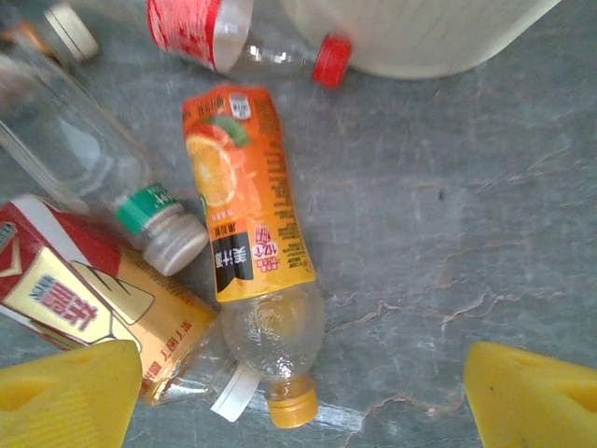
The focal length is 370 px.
- Is pixel column 145, row 116 more distant from the camera than 0.6 m? Format: JSON
- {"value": false}
- I want the one farther from the camera, pixel column 116, row 330 or pixel column 577, row 177. Format: JSON
- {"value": "pixel column 577, row 177"}
- Okay, pixel column 437, row 228 versus pixel column 282, row 303: which one's closer to the camera? Format: JSON
- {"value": "pixel column 282, row 303"}
- Please tell me the depth of pixel column 313, row 64 as seen from the camera. Measure in meters. Format: JSON
- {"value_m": 0.262}
- What distance separates pixel column 579, row 73 from the camera? Measure in meters. Format: JSON
- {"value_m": 0.275}
- I need the actual distance from pixel column 437, row 228 to pixel column 579, row 73, not the on-screen one. Measure in meters. Format: JSON
- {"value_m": 0.163}
